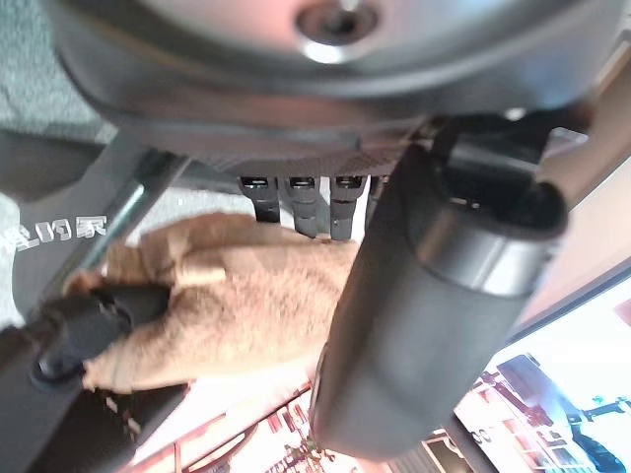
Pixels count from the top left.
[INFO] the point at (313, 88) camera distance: 48 millimeters.
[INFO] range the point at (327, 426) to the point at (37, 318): 125 millimeters.
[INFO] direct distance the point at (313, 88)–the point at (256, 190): 97 millimeters.
